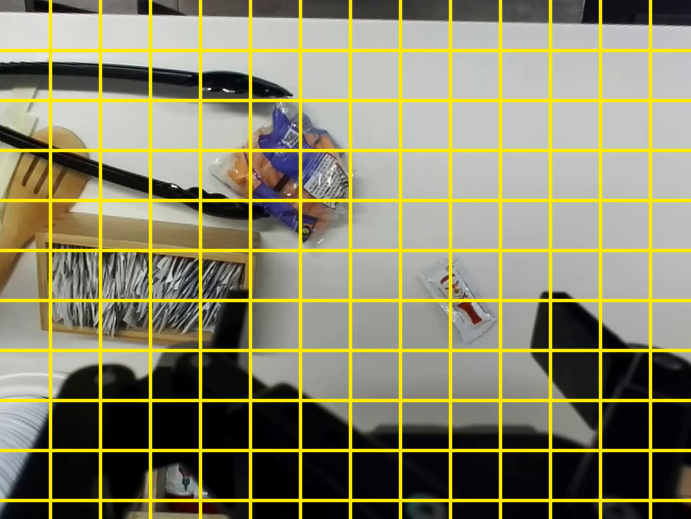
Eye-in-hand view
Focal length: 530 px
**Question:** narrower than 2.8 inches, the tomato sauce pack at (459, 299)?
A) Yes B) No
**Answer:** A

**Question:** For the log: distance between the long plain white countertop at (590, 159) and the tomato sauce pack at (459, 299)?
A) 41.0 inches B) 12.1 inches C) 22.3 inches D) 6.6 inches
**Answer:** D

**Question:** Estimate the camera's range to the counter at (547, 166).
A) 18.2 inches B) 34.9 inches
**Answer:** A

